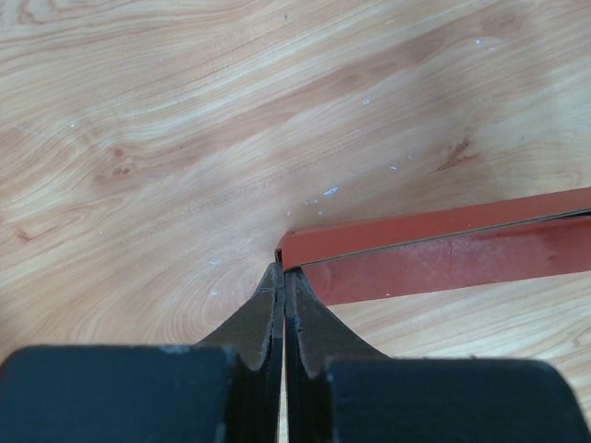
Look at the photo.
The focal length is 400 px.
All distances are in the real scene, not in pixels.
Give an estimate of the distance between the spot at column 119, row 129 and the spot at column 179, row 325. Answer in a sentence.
The 3D distance between the spot at column 119, row 129 and the spot at column 179, row 325 comes to 12.1cm.
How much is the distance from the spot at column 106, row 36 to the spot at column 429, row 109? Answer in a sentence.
The Euclidean distance from the spot at column 106, row 36 to the spot at column 429, row 109 measures 18.8cm.
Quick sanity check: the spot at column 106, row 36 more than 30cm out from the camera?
no
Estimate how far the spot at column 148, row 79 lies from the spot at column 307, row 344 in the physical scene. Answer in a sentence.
Going straight from the spot at column 307, row 344 to the spot at column 148, row 79 covers 20.2cm.
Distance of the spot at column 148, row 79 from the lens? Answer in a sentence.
The spot at column 148, row 79 is at a depth of 22.6cm.
